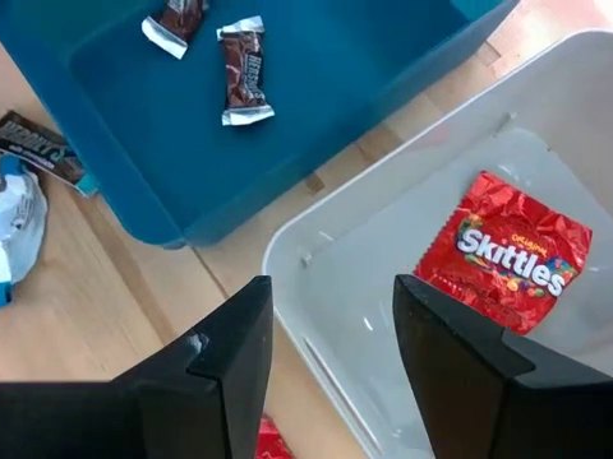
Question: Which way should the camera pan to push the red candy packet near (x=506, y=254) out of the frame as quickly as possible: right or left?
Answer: left

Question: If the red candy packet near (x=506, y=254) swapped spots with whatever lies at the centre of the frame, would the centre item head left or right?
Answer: right

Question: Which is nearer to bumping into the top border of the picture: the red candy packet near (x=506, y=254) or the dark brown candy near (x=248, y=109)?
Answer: the dark brown candy

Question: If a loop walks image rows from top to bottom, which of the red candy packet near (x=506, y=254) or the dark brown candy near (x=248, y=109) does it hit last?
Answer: the red candy packet

